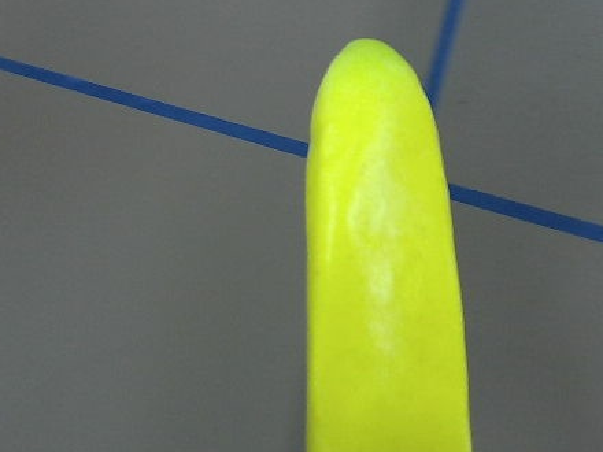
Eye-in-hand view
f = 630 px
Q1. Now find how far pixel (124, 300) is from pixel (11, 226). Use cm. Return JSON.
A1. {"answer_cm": 12}

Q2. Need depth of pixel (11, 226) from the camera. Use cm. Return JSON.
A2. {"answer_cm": 53}

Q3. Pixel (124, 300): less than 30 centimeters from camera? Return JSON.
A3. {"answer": false}

